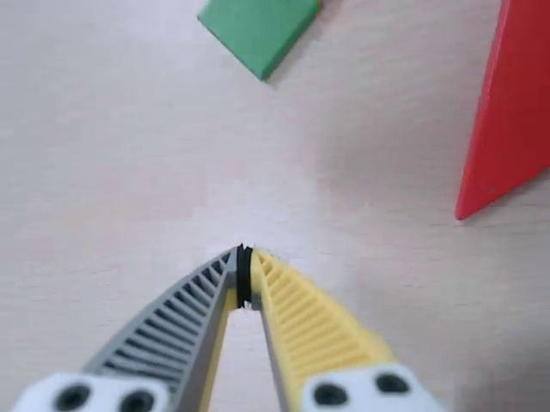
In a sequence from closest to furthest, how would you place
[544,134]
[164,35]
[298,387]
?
[298,387] < [544,134] < [164,35]

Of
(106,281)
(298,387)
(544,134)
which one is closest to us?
(298,387)

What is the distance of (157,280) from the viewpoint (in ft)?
0.633

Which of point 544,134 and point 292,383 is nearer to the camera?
point 292,383

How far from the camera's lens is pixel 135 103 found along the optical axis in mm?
177

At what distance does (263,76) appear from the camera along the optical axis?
0.500 feet

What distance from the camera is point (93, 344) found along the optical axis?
213mm

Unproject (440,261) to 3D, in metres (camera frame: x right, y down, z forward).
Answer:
(0.069, 0.024, 0.154)

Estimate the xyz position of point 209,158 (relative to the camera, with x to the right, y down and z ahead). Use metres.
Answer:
(-0.025, -0.019, 0.172)

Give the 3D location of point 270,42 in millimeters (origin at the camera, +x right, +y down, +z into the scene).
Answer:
(2, -60, 148)

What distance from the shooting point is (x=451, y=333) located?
0.158 meters

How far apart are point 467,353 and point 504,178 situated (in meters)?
0.072

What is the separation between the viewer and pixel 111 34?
173 mm

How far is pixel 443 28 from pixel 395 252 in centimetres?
8.5

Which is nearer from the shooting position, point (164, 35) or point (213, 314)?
point (213, 314)

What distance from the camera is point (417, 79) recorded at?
0.144 meters

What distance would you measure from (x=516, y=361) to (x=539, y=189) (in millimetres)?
68

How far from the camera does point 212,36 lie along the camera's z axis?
16.1 cm

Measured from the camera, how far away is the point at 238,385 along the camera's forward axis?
0.191 meters

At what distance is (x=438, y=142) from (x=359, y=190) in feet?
0.112

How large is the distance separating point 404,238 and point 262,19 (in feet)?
0.330

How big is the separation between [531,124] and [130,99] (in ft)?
0.520

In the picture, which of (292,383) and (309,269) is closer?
(292,383)
